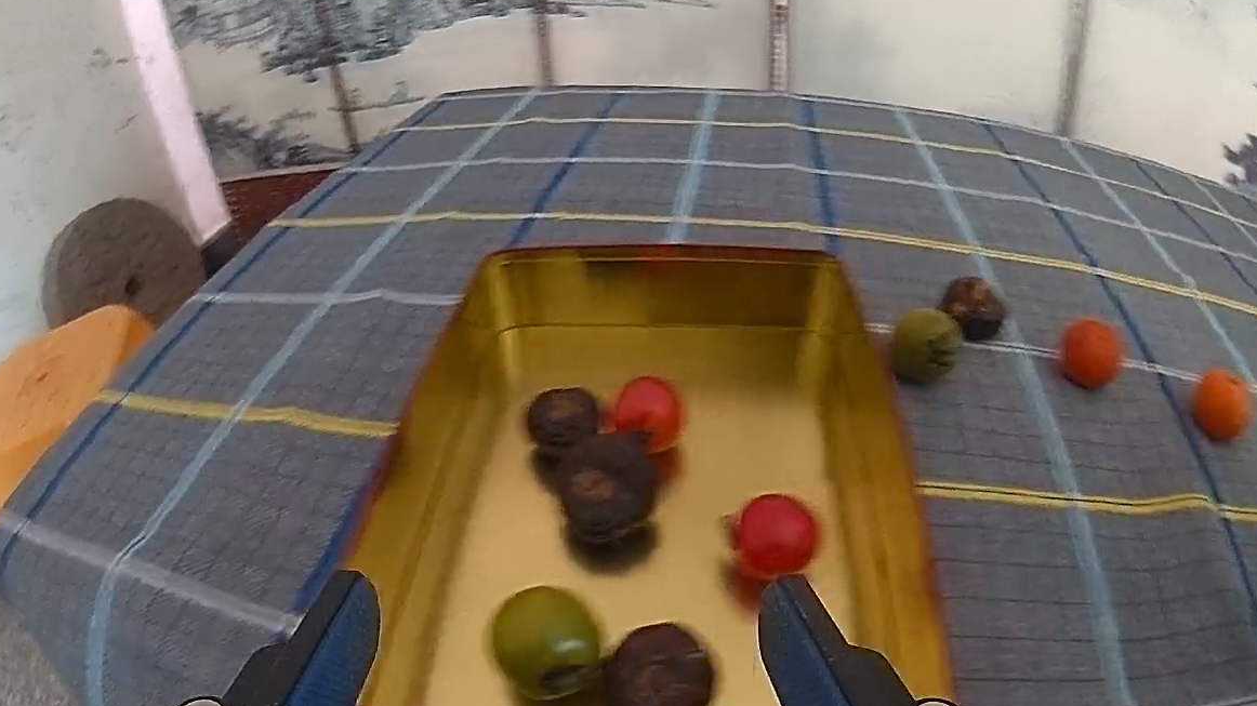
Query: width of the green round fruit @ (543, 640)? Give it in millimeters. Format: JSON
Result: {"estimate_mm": 33}
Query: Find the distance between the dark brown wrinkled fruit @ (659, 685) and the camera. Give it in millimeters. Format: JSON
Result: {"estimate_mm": 177}
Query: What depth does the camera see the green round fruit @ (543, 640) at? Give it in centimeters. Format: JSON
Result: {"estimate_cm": 18.3}
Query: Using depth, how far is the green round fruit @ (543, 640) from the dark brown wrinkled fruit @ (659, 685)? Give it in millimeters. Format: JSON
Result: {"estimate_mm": 36}
